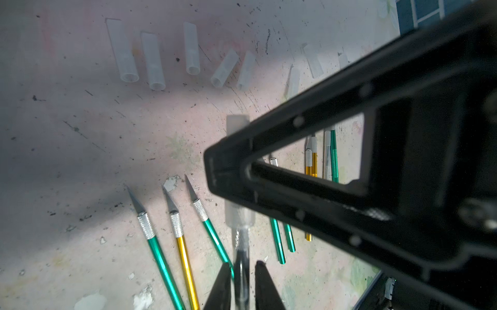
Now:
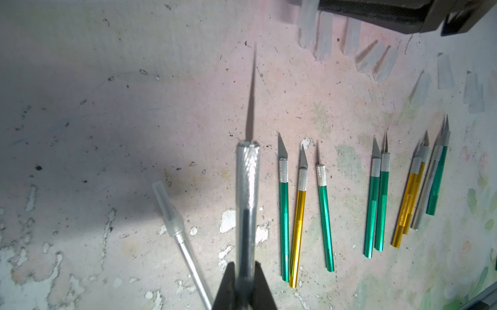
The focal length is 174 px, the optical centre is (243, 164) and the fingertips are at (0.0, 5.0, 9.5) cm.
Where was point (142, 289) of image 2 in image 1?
out of view
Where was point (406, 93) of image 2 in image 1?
[280, 92]
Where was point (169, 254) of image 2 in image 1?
out of view
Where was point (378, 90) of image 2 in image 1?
[247, 98]
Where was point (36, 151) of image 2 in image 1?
out of view
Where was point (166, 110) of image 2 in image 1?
out of view
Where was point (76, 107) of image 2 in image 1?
out of view
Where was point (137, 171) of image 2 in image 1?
out of view
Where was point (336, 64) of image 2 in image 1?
[183, 86]
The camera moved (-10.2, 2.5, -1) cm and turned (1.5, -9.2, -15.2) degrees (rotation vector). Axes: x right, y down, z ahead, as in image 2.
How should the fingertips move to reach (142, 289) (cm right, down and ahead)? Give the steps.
In image 1: out of view, so can't triangulate
Estimated depth ~ 13.4 cm
Right of the camera ~ -7.7 cm
Down from the camera ~ 9.0 cm
From the fingertips = (right, down, depth) - fingertips = (-7.7, 9.0, 13.4) - (0.0, 5.0, 9.5) = (-7.7, 4.0, 3.9) cm
Would the fingertips close on that exact spot? no
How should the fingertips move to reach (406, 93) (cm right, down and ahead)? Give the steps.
In image 1: (280, 92)
Lens distortion: small
Without the rotation = (280, 92) rotated by (-1.5, 9.2, 15.2) degrees = (328, 110)
Disparity in x = 328 - 406 = -78 px
Pixels from centre = 328 - 243 = 85 px
Depth = (focal length * move right - pixels from centre * move ahead) / disparity = (174 * (-10.2) - 85 * (-1)) / (-78) = (-1774.8 - (-85)) / (-78) = -1689.8 / (-78) = 21.7 cm
Right of the camera ~ 20.3 cm
Down from the camera ~ -8.4 cm
From the fingertips = (right, down, depth) - fingertips = (20.3, -8.4, 21.7) - (0.0, 5.0, 9.5) = (20.3, -13.4, 12.2) cm
Would the fingertips close on that exact spot? no
